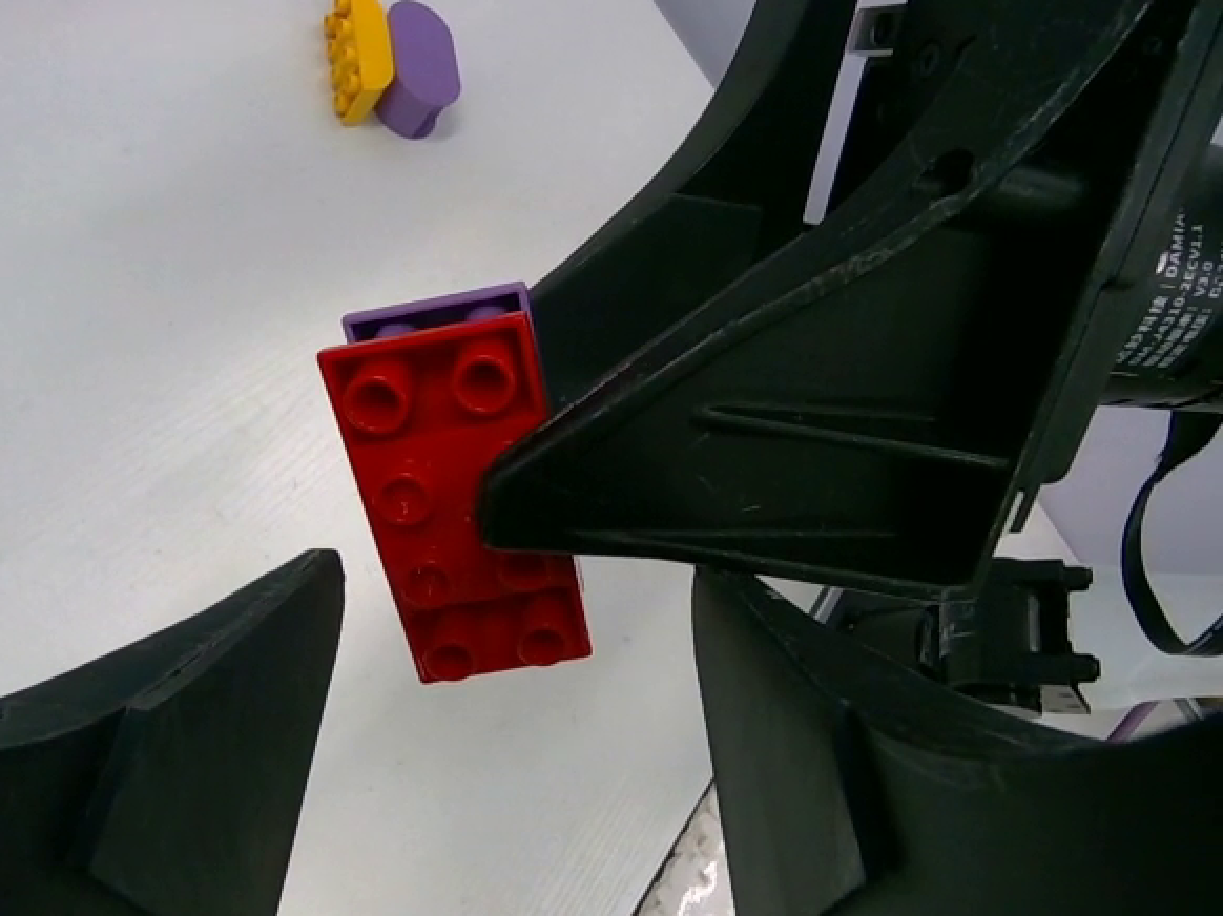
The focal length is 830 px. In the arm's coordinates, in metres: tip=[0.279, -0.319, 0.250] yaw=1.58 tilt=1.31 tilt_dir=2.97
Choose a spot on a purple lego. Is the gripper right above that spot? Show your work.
Purple lego: at (427, 85)
Where the gripper would land: (511, 568)
Offset right in the image ~ 0.052 m, ignoring height (the point only appears left of the landing spot because of the viewpoint)
Offset up in the image ~ 0.304 m
Image right, in the arm's axes = (cos(yaw), sin(yaw)) = (cos(1.58), sin(1.58)) = (-0.009, 1.000)
Image up, in the arm's axes = (-sin(yaw), cos(yaw)) = (-1.000, -0.009)
Move = offset right * image right + offset up * image up = 0.052 * (-0.009, 1.000) + 0.304 * (-1.000, -0.009) = (-0.304, 0.049) m
Target = tip + move = (0.279, -0.319) + (-0.304, 0.049) = (-0.025, -0.270) m
Length of the move = sqrt((-0.304)**2 + 0.049**2) = 0.308 m
Lined up (within 0.02 m)? 0.308 >= 0.02, so no
